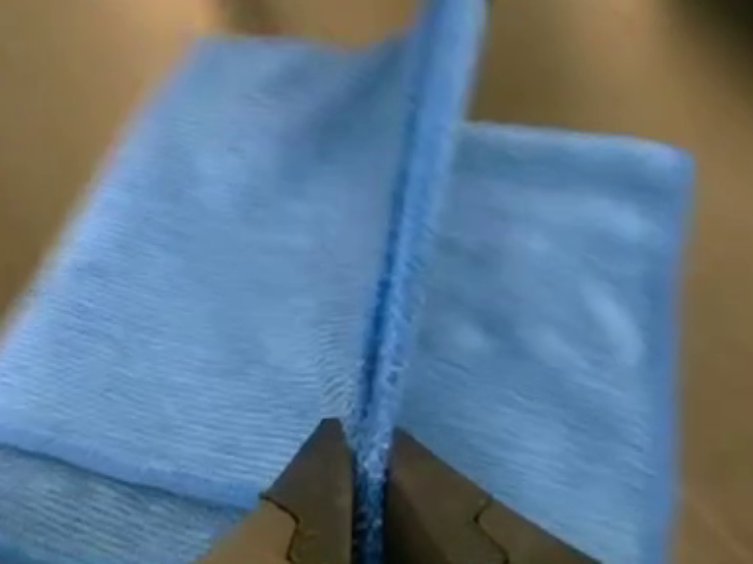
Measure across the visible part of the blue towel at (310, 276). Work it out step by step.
Physical span: about 17.5 cm
Opposite edges: (40, 276), (677, 276)
Span in the image = 677 - 40 = 637 px
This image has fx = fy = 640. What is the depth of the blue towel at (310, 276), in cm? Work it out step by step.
Distance from the camera = focal length * physical span / span in the image = 640 * 17.5 / 637 = 17.6 cm
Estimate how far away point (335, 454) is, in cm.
8.8
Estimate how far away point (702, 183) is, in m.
0.18
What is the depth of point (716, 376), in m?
0.15
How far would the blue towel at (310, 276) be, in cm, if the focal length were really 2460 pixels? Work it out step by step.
Distance from the camera = focal length * physical span / span in the image = 2460 * 17.5 / 637 = 67.6 cm
